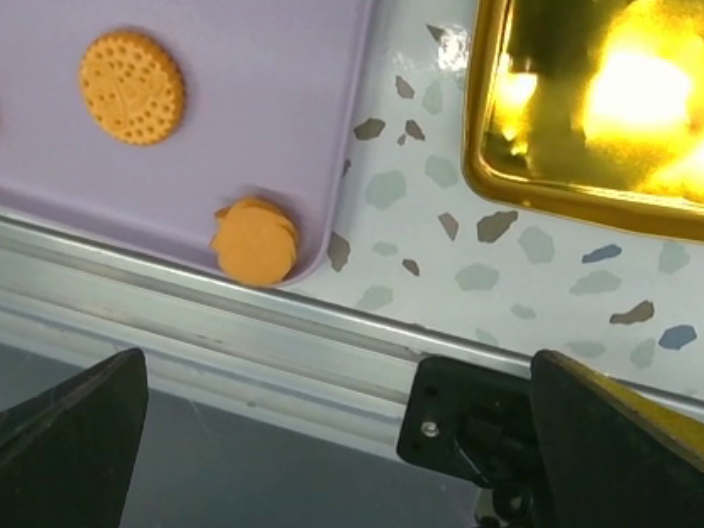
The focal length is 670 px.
Taking 20 centimeters as the threshold, is the aluminium rail at [43, 276] beyond it from the camera? Format: JSON
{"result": true}
Judge whether the spot at pixel [139, 234] lies more than 20 centimeters away from the camera. Format: JSON
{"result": true}
Looking at this photo, what's the depth of the spot at pixel [144, 93] (cm)? Format: JSON
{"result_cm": 28.3}
Please give distance of the spot at pixel [452, 78] from the spot at pixel [278, 337]. Measure in cm. Format: JSON
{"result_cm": 16.0}
Could you work out the distance between the spot at pixel [144, 93] and the aluminium rail at [43, 276] (cm)? Format: JSON
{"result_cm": 14.4}
Which of the spot at pixel [278, 337] or the spot at pixel [408, 141] is the shorter distance from the camera? Format: JSON
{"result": "spot at pixel [408, 141]"}
Let me know whether the spot at pixel [420, 141] is farther from the camera than 40 centimeters. Format: JSON
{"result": false}
